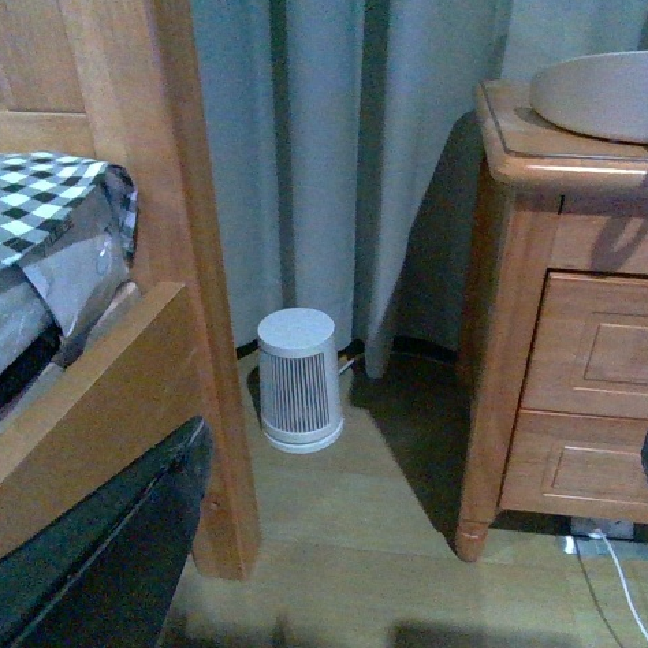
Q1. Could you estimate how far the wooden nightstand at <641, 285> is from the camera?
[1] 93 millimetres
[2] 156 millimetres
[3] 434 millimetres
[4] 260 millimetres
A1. [3]

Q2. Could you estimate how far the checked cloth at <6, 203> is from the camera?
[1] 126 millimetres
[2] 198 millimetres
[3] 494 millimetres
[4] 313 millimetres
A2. [4]

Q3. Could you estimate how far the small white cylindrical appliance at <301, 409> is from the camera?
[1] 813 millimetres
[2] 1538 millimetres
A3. [1]

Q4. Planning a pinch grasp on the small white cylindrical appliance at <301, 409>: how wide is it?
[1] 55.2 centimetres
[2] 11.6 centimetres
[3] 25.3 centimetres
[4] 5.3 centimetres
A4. [2]

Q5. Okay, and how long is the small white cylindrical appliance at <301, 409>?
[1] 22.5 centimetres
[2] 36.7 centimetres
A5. [1]

